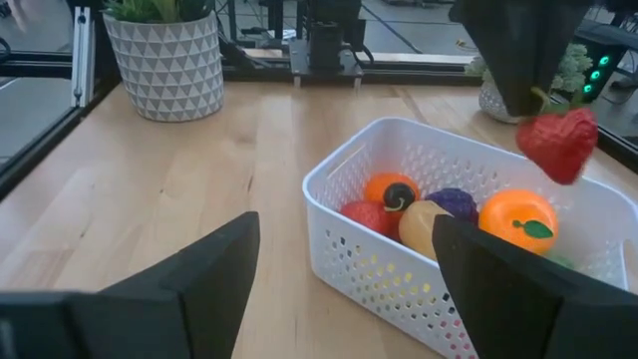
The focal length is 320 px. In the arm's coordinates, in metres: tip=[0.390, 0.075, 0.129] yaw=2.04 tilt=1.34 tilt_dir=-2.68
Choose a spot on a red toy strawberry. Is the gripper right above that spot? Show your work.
Red toy strawberry: pixel (556, 143)
Going straight down, the gripper lands: below the picture
Error right in the picture ≈ 0.102 m
Error up in the picture ≈ 0.053 m
Picture right, in the arm's axes = (cos(yaw), sin(yaw)) = (cos(2.04), sin(2.04)) = (-0.452, 0.892)
Picture up, in the arm's axes = (-sin(yaw), cos(yaw)) = (-0.892, -0.452)
Move = error right × picture right + error up × picture up = 0.102 × (-0.452, 0.892) + 0.053 × (-0.892, -0.452) = (-0.093, 0.067) m
Goal = tip + move = (0.390, 0.075) + (-0.093, 0.067) = (0.297, 0.142) m
Length of the move = √((-0.093)² + 0.067²) = 0.115 m
Lined up (within 0.02 m)? 0.115 ≥ 0.02, so no
